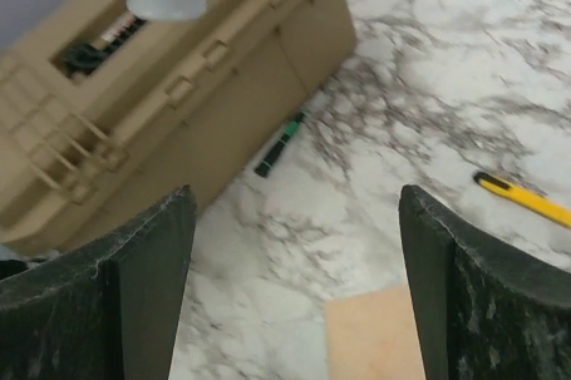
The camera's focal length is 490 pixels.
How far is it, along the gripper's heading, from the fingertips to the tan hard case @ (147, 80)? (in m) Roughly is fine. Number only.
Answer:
0.24
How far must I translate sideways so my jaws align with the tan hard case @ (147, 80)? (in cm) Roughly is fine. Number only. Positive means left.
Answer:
15
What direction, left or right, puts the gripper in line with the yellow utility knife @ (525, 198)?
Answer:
right
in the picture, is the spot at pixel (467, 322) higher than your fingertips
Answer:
no
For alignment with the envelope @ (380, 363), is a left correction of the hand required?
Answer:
no
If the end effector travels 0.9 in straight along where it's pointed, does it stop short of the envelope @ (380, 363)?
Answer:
yes
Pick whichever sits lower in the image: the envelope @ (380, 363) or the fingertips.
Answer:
the envelope @ (380, 363)
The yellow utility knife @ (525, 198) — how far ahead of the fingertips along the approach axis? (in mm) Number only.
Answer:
173
